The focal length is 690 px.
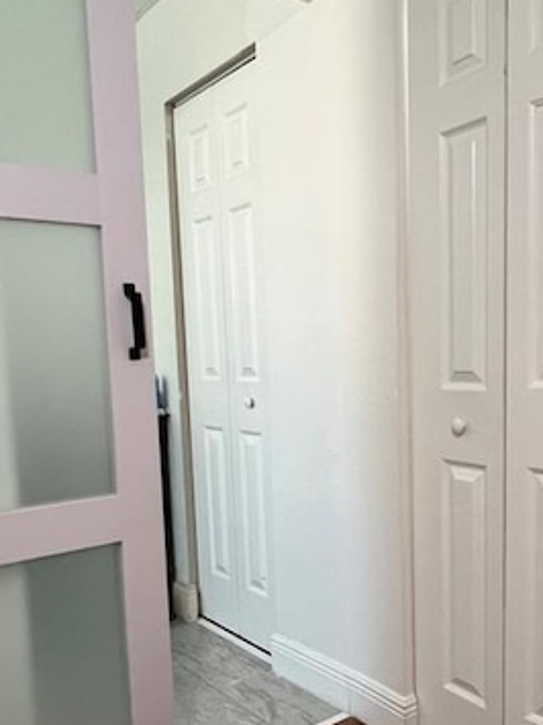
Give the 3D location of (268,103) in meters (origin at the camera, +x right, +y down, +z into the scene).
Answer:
(0.00, -0.81, 2.33)

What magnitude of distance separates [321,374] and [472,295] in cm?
60

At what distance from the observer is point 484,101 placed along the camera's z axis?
165 centimetres

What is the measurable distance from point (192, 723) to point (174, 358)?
1.51 meters

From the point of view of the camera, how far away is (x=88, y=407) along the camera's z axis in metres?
1.59

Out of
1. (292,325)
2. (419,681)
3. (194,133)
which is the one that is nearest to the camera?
(419,681)

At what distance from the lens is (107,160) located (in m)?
1.60

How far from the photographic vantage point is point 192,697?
2231 millimetres

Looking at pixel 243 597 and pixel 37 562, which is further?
pixel 243 597

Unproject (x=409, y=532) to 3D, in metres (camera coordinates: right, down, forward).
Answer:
(0.39, 0.49, 1.88)

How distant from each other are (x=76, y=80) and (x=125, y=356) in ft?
2.00

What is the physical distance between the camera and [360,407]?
78.8 inches

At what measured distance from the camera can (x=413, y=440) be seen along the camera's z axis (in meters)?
1.88

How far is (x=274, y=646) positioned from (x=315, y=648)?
22 centimetres

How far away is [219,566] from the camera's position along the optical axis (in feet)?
9.21

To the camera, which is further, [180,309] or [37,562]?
[180,309]

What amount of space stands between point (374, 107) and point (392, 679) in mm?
1599

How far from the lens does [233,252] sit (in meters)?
2.63

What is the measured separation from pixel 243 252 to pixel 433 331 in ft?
3.27

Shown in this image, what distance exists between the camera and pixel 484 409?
1.67 meters

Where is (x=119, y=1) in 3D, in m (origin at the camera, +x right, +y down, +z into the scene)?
(-0.33, -0.78, 1.63)

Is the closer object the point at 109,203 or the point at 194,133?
the point at 109,203

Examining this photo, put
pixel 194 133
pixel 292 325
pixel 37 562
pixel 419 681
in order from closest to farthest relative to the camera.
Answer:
1. pixel 37 562
2. pixel 419 681
3. pixel 292 325
4. pixel 194 133
